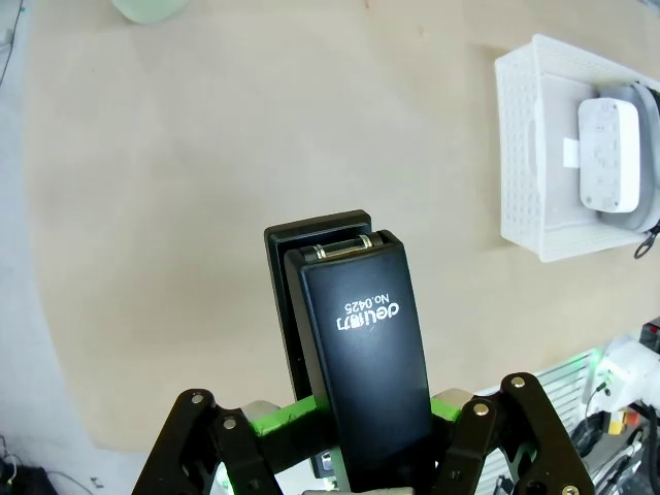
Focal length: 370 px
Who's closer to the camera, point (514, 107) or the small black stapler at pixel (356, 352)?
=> The small black stapler at pixel (356, 352).
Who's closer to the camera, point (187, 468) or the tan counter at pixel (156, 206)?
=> Point (187, 468).
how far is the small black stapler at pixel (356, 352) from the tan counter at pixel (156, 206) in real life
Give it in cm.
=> 25.9 cm.
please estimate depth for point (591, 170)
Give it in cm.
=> 36.9 cm.
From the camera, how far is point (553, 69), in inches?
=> 13.3 in.
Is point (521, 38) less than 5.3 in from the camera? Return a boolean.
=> False
